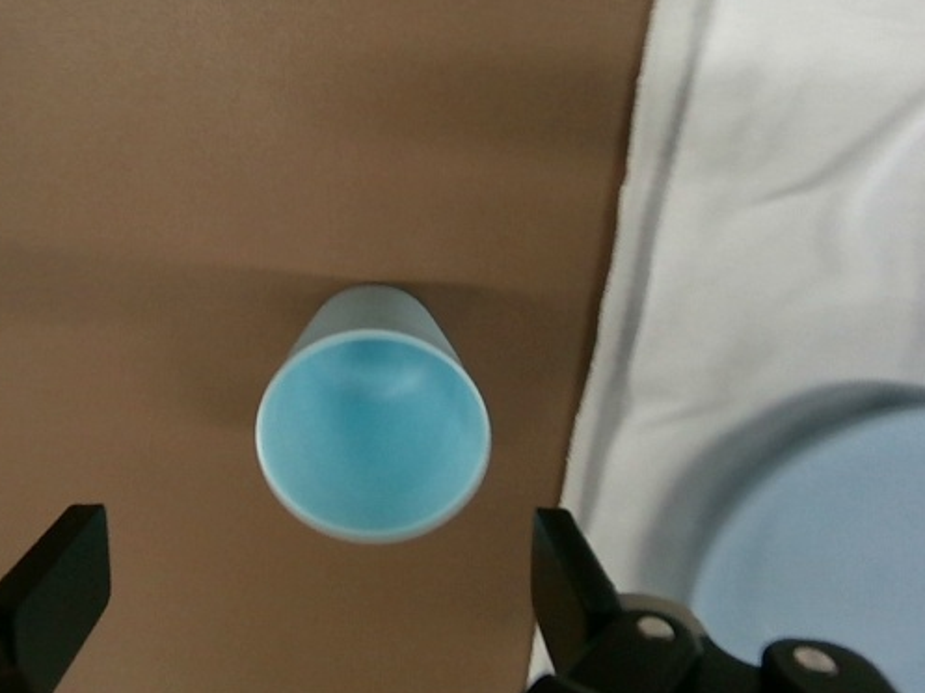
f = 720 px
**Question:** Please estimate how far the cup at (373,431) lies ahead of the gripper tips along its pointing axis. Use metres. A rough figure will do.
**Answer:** About 0.13 metres.

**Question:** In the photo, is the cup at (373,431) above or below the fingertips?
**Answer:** Above.

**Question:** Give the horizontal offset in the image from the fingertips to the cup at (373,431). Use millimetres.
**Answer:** Right 13 millimetres.

